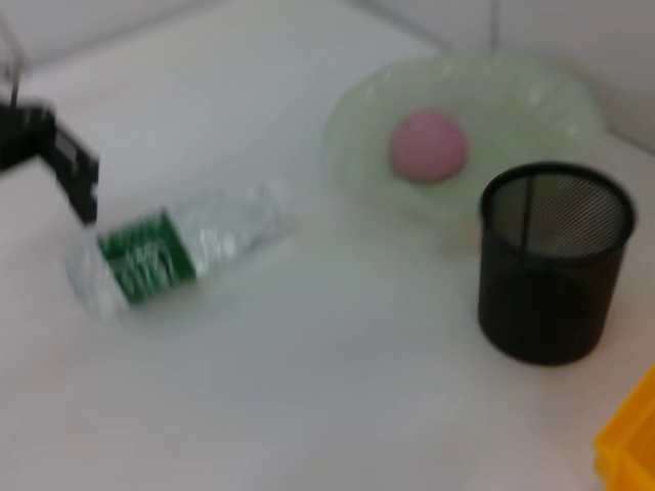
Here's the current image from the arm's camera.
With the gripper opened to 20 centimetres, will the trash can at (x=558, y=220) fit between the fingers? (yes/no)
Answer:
yes
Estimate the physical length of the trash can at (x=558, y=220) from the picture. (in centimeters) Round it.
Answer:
12 centimetres
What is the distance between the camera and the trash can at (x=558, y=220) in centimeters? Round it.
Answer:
38 centimetres
